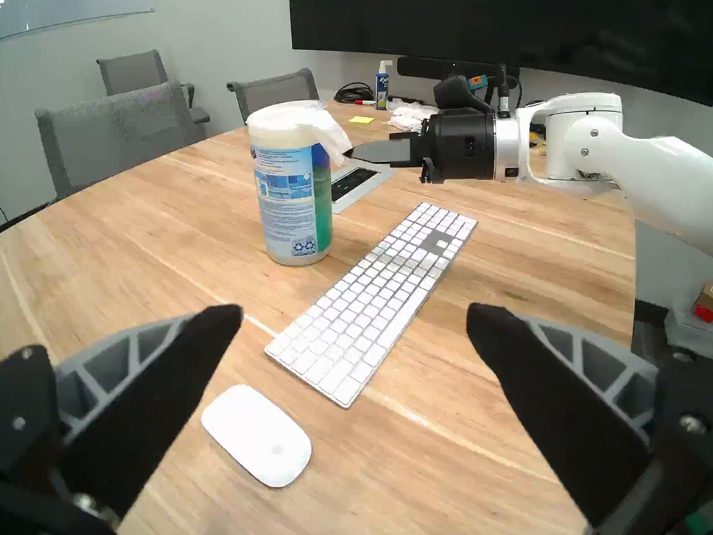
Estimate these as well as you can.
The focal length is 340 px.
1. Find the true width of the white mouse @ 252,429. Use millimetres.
57
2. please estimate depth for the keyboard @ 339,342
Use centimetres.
37.8
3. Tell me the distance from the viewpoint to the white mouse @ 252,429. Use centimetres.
28.3
